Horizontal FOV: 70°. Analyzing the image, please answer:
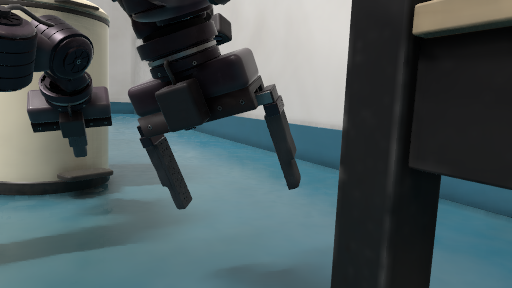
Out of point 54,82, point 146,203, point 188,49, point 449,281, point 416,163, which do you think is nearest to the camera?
point 416,163

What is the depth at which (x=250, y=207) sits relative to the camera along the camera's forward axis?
0.67 m

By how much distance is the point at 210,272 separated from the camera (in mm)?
408

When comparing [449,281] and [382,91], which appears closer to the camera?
[382,91]

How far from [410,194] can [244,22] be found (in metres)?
1.54

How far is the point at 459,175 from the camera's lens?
0.573ft

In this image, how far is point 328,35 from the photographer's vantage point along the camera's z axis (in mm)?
1134

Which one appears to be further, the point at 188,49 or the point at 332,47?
the point at 332,47

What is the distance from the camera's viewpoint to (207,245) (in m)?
0.48

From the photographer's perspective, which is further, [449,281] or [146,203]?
[146,203]

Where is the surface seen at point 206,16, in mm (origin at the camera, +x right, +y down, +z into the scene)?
(-43, -110, 316)

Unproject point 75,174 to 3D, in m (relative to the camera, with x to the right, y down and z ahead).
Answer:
(-0.331, 0.056, 0.669)

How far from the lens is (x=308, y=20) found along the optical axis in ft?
4.01

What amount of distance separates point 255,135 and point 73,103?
104.0 cm

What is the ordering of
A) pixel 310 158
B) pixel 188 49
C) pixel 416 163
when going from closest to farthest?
pixel 416 163 → pixel 188 49 → pixel 310 158

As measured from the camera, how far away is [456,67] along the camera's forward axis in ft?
0.57

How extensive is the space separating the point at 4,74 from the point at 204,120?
10.59 inches

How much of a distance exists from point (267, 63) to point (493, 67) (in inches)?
52.39

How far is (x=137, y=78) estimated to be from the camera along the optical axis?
3.69 metres

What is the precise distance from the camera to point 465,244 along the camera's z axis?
0.53 metres

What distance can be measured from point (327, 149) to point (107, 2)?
3283 mm

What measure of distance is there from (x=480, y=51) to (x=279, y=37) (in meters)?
1.27

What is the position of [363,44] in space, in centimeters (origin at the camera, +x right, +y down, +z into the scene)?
(6.3, -5.8, 21.4)
